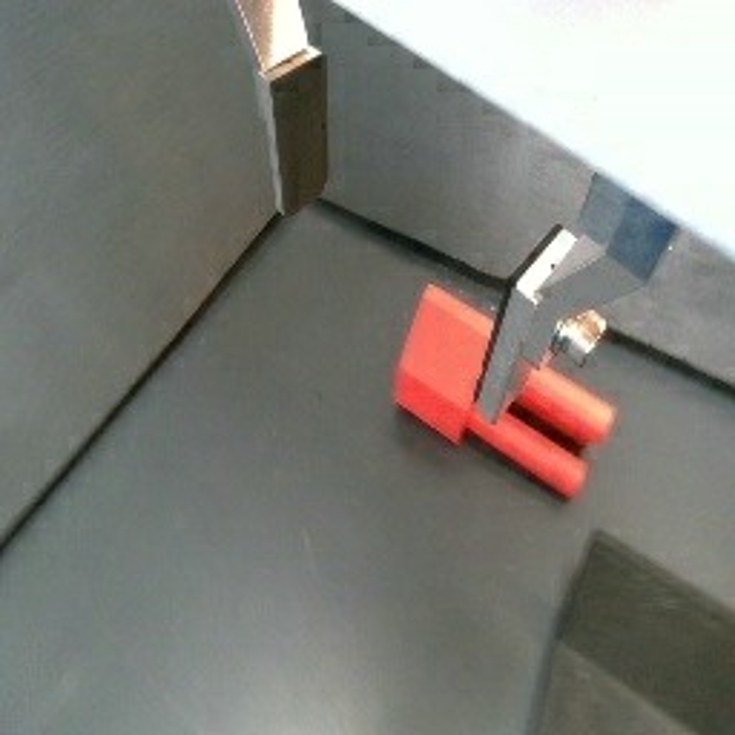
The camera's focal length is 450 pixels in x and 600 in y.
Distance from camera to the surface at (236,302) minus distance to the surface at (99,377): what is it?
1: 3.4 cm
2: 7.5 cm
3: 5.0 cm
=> 3
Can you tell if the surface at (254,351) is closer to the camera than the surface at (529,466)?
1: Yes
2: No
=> 2
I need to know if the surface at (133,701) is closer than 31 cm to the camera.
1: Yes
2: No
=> 1
